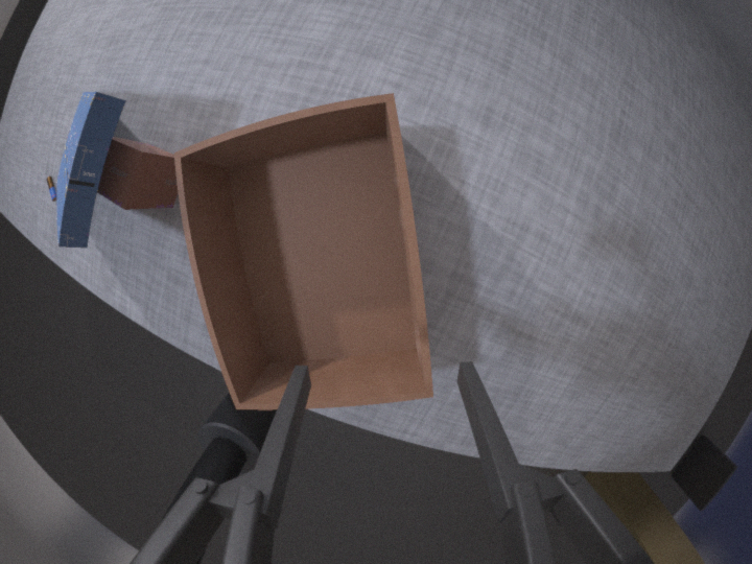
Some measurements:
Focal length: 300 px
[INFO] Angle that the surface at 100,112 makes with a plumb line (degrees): 26
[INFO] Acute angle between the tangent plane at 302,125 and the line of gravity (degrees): 0
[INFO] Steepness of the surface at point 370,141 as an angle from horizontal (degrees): 1
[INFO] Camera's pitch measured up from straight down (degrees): 13
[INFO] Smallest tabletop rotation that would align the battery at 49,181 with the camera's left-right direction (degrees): 57
